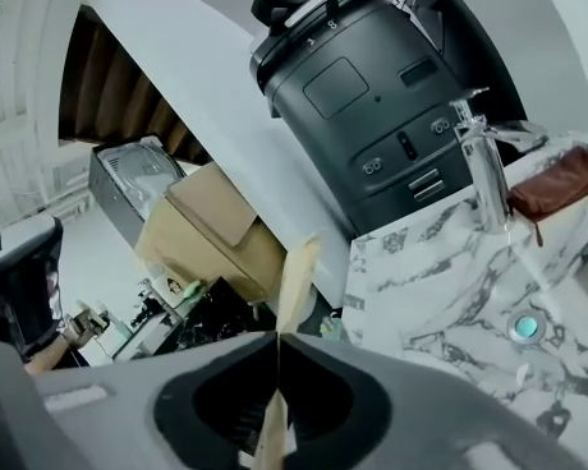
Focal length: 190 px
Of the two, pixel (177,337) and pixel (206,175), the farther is pixel (206,175).
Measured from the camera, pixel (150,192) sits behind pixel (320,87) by 0.630 m.
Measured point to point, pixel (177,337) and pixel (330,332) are 0.499 m apart.
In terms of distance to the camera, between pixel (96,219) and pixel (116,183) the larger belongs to pixel (96,219).
